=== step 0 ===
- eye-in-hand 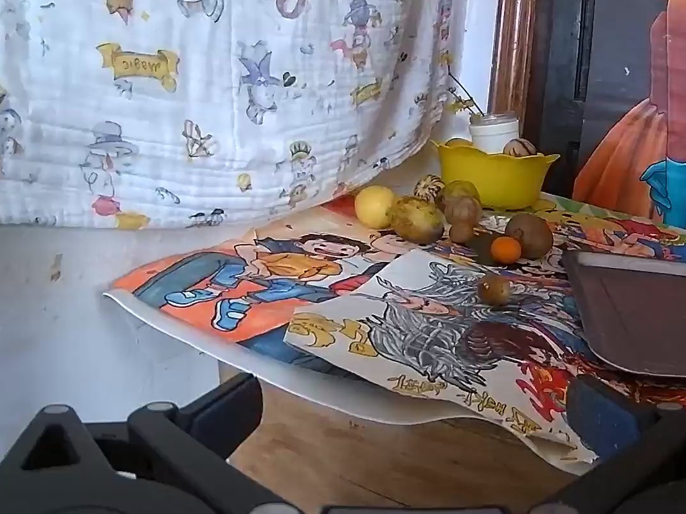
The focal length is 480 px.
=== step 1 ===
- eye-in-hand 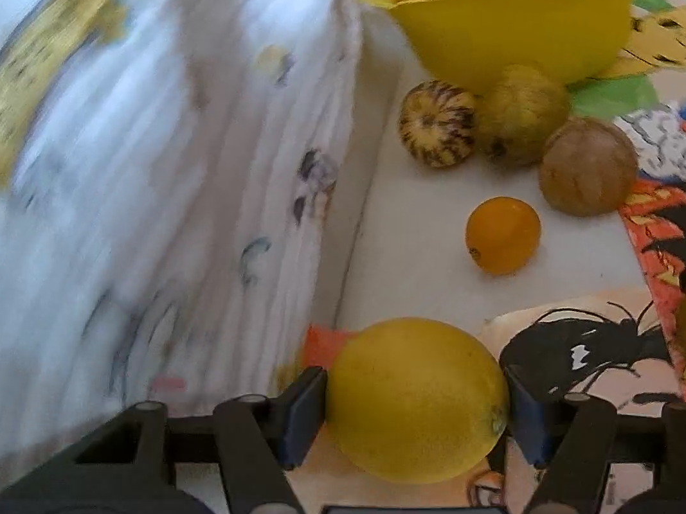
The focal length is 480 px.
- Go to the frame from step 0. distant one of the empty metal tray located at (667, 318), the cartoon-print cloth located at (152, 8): the empty metal tray
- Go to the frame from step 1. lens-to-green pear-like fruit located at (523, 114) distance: 23.0 centimeters
